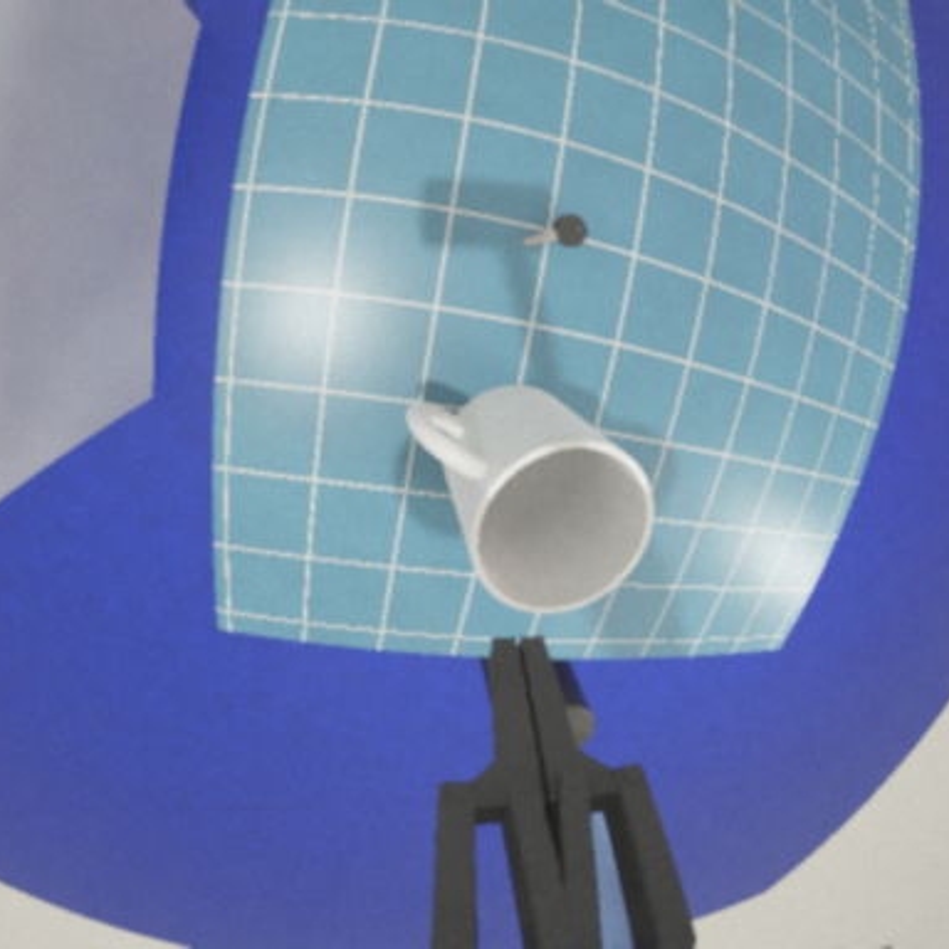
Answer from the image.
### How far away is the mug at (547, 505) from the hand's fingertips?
Approx. 19.1 centimeters.

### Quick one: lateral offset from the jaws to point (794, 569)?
Right by 33.0 centimeters.

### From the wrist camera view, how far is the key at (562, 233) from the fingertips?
Approx. 23.2 centimeters.

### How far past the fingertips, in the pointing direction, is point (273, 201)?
Approx. 19.3 centimeters.

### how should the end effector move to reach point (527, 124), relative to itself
Right by 3.4 centimeters, up by 17.5 centimeters and forward by 20.8 centimeters.

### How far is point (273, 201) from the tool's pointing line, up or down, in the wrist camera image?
Up by 12.7 centimeters.

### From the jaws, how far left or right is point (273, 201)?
Left by 11.1 centimeters.

